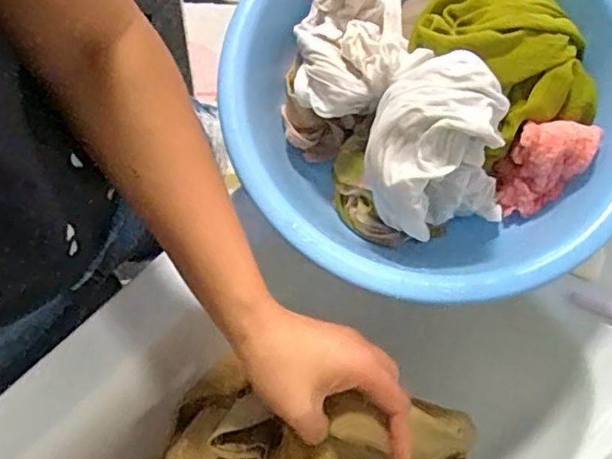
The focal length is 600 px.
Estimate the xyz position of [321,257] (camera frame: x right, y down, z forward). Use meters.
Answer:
(0.012, 0.020, 0.439)

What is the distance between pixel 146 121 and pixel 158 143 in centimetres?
1.5

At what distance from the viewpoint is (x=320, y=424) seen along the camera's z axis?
1.355ft

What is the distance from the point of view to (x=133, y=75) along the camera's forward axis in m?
0.346

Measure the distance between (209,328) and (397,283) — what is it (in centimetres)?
18.9

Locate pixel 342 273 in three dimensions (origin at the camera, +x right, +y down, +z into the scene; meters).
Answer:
(0.028, 0.031, 0.435)

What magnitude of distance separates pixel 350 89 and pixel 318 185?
112mm

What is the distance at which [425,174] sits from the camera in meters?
0.412

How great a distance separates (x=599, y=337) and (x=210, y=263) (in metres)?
0.331

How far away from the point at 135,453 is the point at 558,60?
491mm

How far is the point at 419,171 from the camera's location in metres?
0.414

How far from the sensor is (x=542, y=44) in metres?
0.451

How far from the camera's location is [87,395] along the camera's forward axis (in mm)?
525

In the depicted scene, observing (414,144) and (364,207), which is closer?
(414,144)

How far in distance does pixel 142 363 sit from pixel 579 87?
43.3 cm

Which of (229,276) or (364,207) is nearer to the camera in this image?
(229,276)

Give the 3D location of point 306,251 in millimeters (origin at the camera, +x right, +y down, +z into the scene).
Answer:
(1, 15, 439)

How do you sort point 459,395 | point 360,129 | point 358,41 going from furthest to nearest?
point 459,395 > point 360,129 > point 358,41

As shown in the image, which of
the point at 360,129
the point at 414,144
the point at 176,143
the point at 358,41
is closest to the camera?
the point at 176,143

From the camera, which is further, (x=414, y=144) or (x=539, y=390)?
(x=539, y=390)

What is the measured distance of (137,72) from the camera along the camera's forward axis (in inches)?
13.67

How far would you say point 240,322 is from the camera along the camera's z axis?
391mm

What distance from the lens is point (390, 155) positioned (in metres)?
0.428
